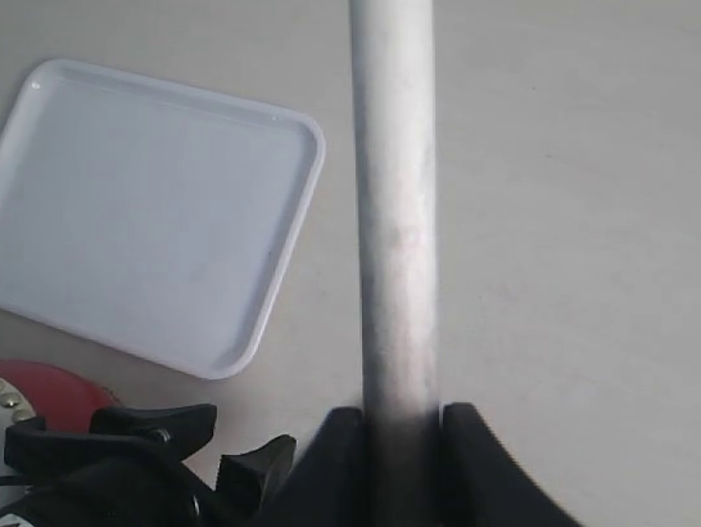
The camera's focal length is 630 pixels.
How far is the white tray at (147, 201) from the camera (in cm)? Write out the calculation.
Actual span ≈ 19.8 cm
Opposite edges: (94, 339), (181, 86)
Span in pixels = sqrt((181 - 94)^2 + (339 - 86)^2) = 268 px
Depth = focal length * actual span / span in pixels = 630 * 19.8 / 268 = 46.5 cm
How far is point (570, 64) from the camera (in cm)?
43.0
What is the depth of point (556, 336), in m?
0.39
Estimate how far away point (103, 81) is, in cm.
50.4
